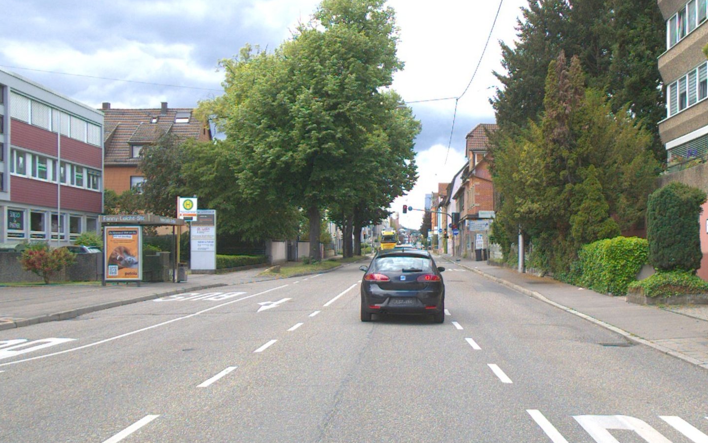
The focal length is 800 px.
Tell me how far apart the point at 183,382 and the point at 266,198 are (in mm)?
47397

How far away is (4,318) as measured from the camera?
18531 mm

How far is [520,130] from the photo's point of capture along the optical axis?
36.8 metres

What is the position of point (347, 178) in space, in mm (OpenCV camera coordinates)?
(-399, -2551, 50001)

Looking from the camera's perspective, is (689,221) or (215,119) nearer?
(689,221)

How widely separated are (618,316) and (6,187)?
124 ft

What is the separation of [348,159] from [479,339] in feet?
123

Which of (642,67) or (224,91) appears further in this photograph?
(224,91)

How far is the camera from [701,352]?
36.8 feet

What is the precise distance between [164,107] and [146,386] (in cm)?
6931

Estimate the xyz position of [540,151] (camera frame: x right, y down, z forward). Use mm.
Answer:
(6956, -2472, 29414)

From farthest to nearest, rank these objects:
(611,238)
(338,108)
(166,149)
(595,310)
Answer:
(166,149) > (338,108) > (611,238) > (595,310)

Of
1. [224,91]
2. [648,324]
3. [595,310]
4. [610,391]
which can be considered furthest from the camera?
[224,91]

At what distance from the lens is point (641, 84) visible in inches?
1411

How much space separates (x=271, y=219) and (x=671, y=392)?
4801 centimetres

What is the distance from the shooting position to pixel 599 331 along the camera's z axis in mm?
14988

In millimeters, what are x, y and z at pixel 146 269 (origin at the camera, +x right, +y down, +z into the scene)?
(-8520, 1895, 33448)

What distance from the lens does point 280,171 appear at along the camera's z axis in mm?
49293

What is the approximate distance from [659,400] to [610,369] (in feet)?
7.03

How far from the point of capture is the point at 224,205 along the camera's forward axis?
180 feet

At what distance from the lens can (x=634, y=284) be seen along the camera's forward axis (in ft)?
67.5

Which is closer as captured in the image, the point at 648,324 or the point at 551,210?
the point at 648,324

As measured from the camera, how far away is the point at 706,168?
24800 millimetres
